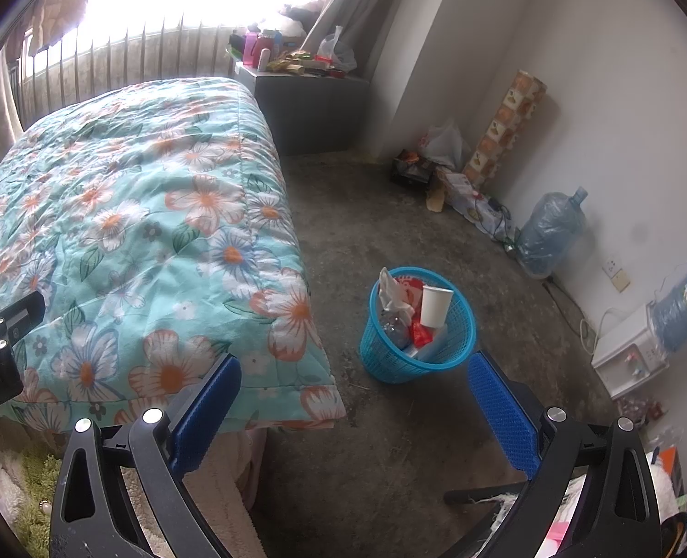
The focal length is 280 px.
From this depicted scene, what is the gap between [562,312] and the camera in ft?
3.653

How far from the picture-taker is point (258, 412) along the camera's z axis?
192mm

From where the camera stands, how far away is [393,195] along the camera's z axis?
130.7 centimetres

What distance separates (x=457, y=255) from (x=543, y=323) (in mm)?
514

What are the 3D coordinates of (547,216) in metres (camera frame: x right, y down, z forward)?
(0.937, -0.294, 1.040)

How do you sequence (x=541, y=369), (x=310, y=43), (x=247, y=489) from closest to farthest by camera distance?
(x=247, y=489)
(x=541, y=369)
(x=310, y=43)

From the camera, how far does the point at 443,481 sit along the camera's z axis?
0.596 m

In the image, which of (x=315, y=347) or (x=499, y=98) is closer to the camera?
(x=315, y=347)

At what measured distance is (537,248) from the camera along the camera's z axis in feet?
3.721

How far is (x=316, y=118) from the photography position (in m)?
1.211

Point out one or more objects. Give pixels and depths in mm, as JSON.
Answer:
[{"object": "basket", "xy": [417, 325], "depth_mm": 668}]

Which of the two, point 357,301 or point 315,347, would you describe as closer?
point 315,347

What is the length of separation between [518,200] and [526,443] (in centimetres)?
166.1

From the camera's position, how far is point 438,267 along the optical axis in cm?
107.6

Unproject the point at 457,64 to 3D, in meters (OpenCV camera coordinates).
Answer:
(0.586, -1.129, 1.088)

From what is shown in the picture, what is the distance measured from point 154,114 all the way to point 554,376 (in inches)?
58.03

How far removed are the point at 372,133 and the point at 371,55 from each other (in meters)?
0.486

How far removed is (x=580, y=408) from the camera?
793mm
